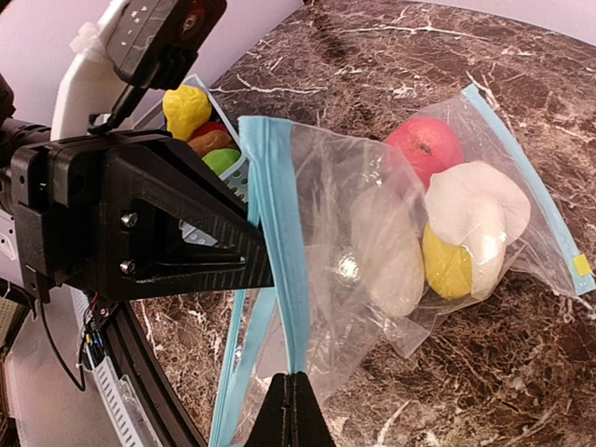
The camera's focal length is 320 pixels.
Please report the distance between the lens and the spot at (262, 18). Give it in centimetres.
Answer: 61.2
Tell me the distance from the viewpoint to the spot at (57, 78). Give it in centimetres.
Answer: 43.2
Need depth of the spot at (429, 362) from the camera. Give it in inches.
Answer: 8.9
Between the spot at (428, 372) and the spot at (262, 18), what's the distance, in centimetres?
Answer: 72.1
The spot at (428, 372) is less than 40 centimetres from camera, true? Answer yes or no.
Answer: Yes
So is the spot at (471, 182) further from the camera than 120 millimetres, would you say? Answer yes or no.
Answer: Yes
